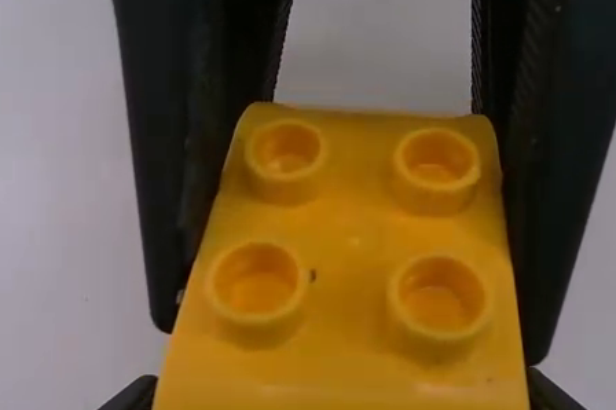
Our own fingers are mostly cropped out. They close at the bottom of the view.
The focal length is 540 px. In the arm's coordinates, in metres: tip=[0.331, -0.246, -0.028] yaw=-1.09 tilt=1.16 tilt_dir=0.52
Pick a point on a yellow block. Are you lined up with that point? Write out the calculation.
Yellow block: at (343, 394)
Going straight down, the gripper lands at: (334, 402)
Error right in the picture ≈ 0.004 m
Error up in the picture ≈ -0.016 m
Picture right, in the arm's axes = (cos(yaw), sin(yaw)) = (cos(-1.09), sin(-1.09)) = (0.462, -0.887)
Picture up, in the arm's axes = (-sin(yaw), cos(yaw)) = (0.887, 0.462)
Move = error right × picture right + error up × picture up = 0.004 × (0.462, -0.887) + (-0.016) × (0.887, 0.462) = (-0.012, -0.011) m
New position = tip + move = (0.331, -0.246) + (-0.012, -0.011) = (0.319, -0.257) m
Distance to move = √((-0.012)² + (-0.011)²) = 0.016 m
Lined up (within 0.02 m)? 0.016 < 0.02, so yes
